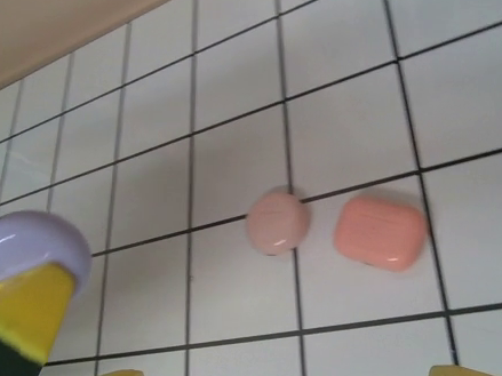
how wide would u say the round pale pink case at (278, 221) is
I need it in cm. About 4.9 cm.
